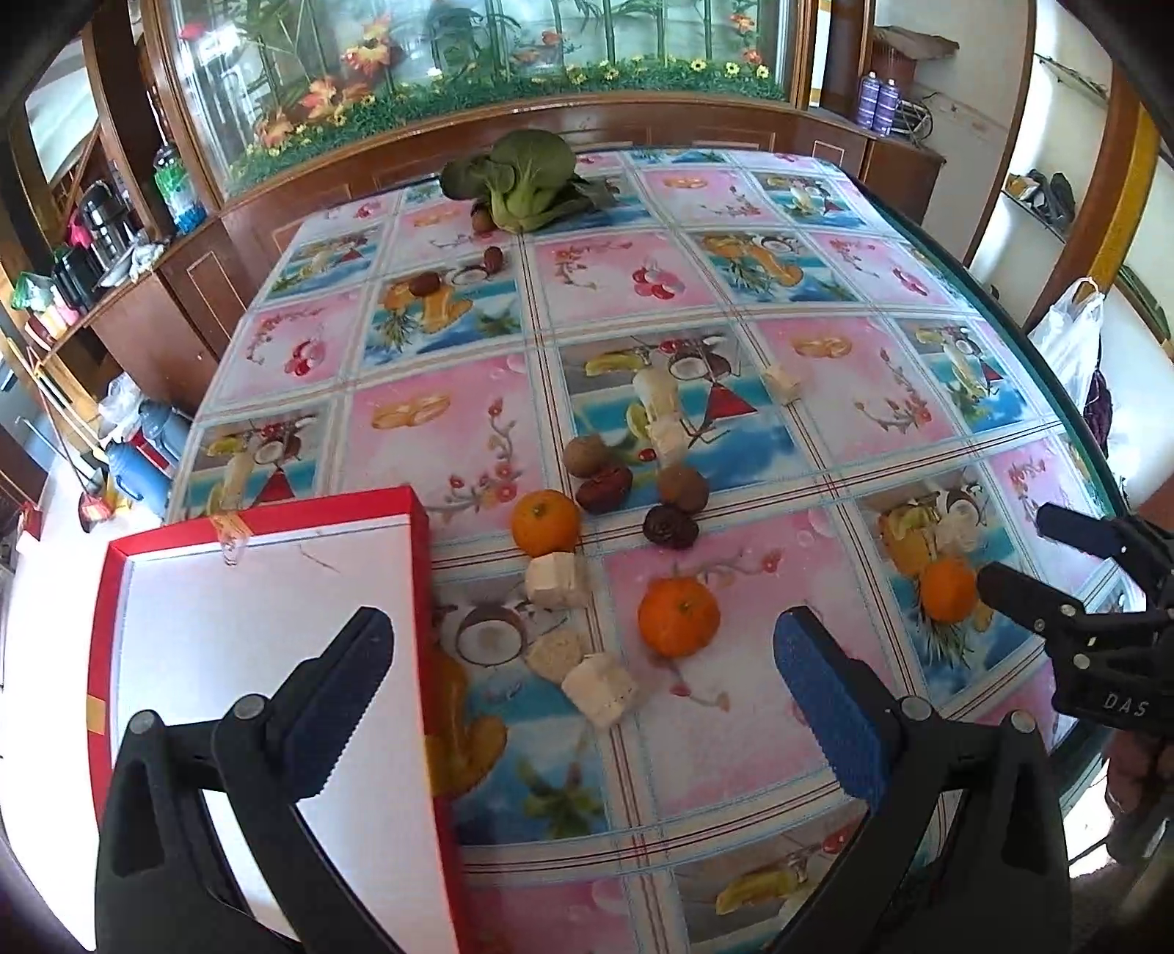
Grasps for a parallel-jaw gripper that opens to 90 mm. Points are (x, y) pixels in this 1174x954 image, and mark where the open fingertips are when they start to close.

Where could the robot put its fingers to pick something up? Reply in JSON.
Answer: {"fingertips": [[621, 591], [731, 652]]}

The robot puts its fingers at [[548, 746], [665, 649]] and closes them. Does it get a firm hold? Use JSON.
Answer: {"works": false, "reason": "blocked"}

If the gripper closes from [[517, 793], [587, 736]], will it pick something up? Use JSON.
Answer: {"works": false, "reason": "misses"}

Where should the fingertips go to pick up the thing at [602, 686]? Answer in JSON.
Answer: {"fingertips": [[566, 724], [638, 660]]}

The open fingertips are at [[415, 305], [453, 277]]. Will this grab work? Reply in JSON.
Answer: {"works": false, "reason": "slips"}

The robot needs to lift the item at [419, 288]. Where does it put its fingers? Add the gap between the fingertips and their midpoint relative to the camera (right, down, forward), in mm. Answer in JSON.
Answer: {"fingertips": [[407, 302], [444, 274]], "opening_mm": 43, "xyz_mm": [-130, -163, 335]}

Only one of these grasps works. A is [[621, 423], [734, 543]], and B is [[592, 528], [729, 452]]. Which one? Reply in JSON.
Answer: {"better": "A", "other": "blocked"}

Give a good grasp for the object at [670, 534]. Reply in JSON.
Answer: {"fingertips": [[634, 485], [725, 491]]}

